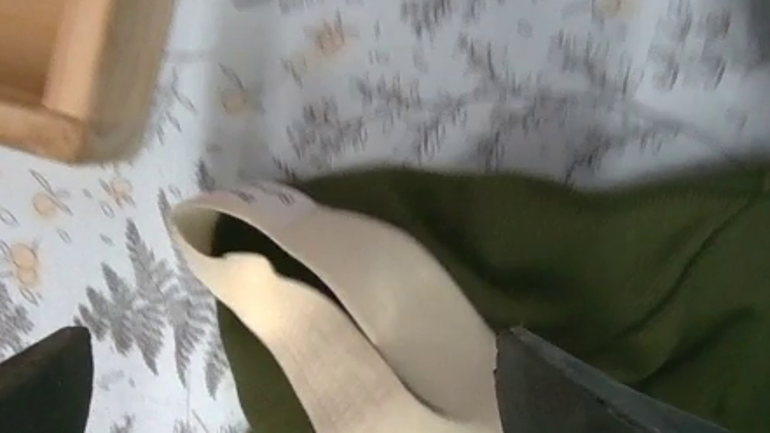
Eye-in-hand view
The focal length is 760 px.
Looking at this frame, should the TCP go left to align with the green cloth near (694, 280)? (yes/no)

No

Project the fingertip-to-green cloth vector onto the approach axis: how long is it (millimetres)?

74 millimeters ahead.

